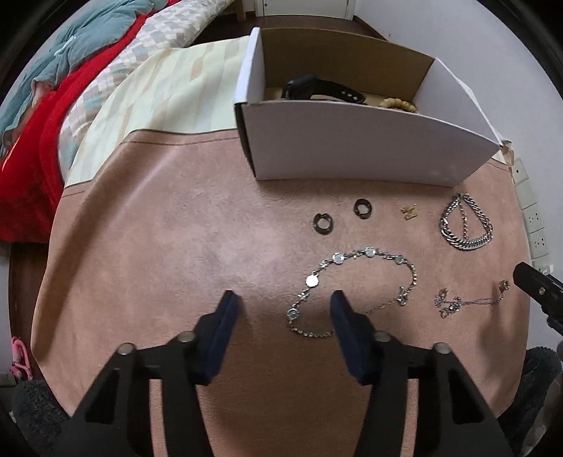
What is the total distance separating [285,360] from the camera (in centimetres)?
11.5

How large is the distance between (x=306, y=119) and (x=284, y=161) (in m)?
0.038

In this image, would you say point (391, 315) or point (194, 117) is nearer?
point (391, 315)

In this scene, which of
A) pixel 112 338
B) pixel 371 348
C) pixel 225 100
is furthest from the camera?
pixel 225 100

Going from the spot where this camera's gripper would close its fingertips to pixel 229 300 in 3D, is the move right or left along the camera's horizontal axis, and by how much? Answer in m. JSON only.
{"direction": "left", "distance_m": 0.028}

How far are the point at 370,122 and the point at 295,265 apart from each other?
0.303ft

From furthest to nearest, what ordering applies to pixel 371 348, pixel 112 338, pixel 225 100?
pixel 225 100, pixel 112 338, pixel 371 348

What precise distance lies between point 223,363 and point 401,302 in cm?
12.1

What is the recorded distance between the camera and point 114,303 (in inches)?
4.75

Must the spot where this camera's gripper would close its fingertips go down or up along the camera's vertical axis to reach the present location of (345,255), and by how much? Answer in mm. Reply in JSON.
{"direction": "up", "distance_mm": 24}

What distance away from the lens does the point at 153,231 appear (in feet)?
0.448

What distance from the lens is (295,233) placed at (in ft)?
0.449

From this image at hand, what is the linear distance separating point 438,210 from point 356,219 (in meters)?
0.078

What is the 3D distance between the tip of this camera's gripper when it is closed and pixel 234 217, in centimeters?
5.9

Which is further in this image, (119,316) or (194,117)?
(194,117)

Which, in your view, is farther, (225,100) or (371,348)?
(225,100)

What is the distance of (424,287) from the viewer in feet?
0.414

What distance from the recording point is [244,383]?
0.111 metres

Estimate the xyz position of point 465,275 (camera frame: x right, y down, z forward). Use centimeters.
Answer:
(14.9, 3.0, 12.7)

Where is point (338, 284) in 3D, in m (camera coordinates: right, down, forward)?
(0.034, 0.029, 0.128)

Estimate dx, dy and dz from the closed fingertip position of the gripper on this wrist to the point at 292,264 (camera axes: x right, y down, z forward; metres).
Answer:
(0.006, -0.019, 0.001)

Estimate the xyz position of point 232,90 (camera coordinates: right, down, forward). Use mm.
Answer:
(-50, -145, 170)

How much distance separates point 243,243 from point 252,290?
3.0 centimetres

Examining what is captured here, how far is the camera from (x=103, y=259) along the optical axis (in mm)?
129

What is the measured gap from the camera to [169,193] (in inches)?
5.70

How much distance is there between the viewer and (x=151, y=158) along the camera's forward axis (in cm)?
14.7

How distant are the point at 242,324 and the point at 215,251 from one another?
49 millimetres
